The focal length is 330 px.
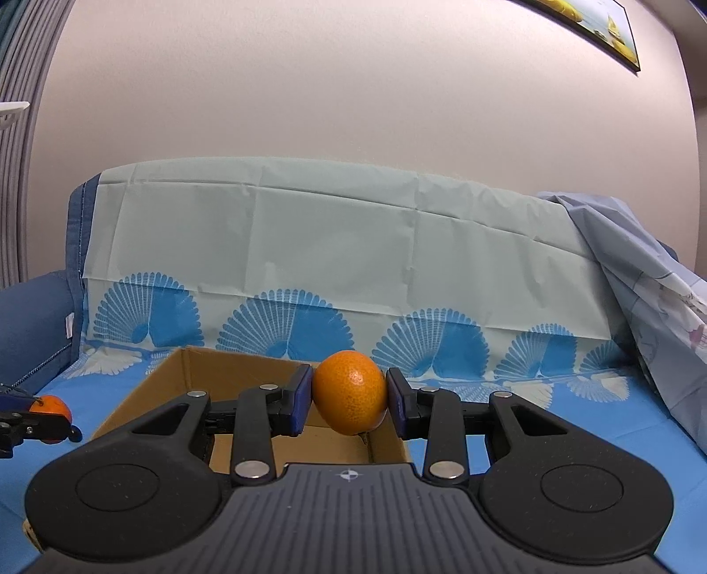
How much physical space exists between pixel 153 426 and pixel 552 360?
2.798 feet

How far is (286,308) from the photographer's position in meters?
0.622

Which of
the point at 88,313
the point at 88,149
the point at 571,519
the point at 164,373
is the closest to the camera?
the point at 571,519

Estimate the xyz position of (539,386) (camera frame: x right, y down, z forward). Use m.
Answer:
(0.427, 0.202, 0.639)

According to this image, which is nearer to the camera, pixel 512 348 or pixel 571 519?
pixel 571 519

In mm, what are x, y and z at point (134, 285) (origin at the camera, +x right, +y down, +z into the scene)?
(-444, -24, 577)

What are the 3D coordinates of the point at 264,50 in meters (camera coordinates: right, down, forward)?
(-0.225, -0.654, 0.676)

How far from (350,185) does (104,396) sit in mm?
614

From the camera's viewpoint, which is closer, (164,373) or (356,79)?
(164,373)

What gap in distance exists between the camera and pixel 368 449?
403 millimetres

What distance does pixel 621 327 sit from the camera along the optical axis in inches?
27.76

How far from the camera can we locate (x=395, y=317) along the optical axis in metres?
0.654

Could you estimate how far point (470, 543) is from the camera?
0.037 meters

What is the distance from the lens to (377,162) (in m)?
0.769

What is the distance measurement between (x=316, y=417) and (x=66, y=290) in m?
0.610

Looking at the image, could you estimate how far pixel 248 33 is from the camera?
2.159 feet

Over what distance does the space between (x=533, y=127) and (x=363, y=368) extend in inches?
39.54

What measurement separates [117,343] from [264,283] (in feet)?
1.197

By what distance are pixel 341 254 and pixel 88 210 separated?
0.603m

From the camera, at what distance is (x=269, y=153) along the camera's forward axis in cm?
74.0

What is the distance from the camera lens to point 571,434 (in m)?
0.060

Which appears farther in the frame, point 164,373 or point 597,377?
point 597,377

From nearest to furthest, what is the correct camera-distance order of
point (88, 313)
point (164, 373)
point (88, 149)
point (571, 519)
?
1. point (571, 519)
2. point (164, 373)
3. point (88, 313)
4. point (88, 149)
